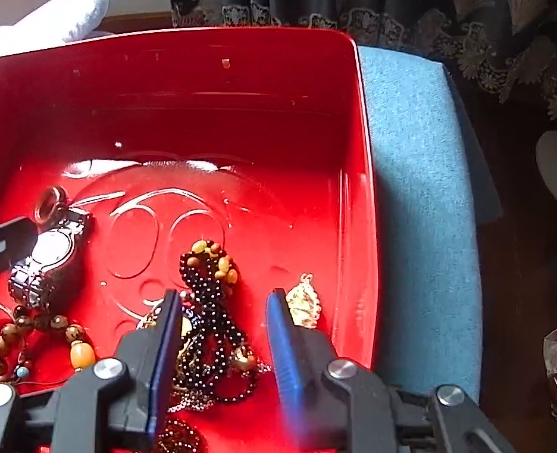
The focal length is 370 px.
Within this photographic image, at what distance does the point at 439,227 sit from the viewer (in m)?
0.19

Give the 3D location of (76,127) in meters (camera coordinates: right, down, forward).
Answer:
(-0.145, -0.072, 0.228)

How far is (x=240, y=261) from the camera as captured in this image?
0.19 m

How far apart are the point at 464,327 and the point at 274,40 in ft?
0.59

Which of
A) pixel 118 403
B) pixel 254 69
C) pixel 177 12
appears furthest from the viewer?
pixel 177 12

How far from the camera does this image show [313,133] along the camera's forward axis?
8.74 inches

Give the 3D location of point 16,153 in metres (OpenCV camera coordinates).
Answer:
(-0.196, -0.054, 0.220)

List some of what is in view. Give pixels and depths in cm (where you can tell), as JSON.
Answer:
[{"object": "blue-covered counter", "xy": [419, 156], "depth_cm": 21.2}, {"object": "small gold charm", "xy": [304, 299], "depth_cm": 17.7}, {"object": "dark bead necklace", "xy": [216, 316]}]

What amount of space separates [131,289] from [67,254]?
0.135 feet

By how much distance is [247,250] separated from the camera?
194mm

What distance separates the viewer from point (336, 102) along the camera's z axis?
20.7 cm

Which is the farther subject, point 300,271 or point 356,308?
point 300,271

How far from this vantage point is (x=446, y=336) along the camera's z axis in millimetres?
172

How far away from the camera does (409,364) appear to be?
16.8cm

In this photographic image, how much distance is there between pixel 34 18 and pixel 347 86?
0.987 ft

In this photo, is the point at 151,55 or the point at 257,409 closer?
the point at 257,409

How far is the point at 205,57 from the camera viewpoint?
19.0cm

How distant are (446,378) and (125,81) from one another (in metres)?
0.26
